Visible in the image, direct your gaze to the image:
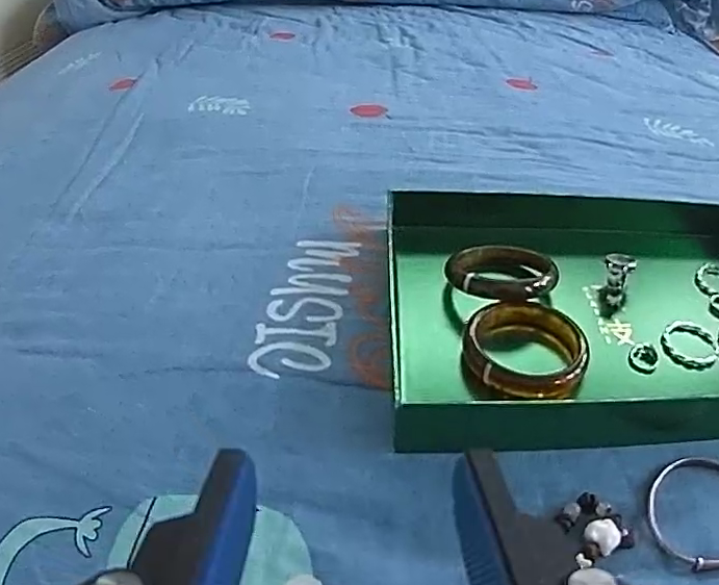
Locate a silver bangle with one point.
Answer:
(708, 515)

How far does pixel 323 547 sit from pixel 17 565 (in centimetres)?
15.1

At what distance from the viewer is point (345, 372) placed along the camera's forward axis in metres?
0.36

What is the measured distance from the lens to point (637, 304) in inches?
16.00

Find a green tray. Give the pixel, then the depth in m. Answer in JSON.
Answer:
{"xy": [626, 425], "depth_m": 0.302}

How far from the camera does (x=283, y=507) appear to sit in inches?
11.45

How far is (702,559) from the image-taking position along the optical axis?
250 millimetres

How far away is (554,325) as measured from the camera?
37.7 centimetres

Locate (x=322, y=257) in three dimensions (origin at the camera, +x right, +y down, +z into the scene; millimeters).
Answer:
(-27, -25, 457)

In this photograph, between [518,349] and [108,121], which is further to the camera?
[108,121]

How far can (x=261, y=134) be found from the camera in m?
0.65

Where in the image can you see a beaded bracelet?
[592, 524]

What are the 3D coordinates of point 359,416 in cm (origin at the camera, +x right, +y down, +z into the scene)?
(0.0, 6.6, 33.4)

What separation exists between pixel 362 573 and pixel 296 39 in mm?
940

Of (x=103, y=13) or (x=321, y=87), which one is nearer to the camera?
(x=321, y=87)

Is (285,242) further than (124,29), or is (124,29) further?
(124,29)

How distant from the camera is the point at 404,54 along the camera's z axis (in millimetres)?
928

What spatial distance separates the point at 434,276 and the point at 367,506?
18.9cm

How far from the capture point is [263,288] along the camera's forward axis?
16.74 inches

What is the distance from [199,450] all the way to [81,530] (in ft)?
0.25
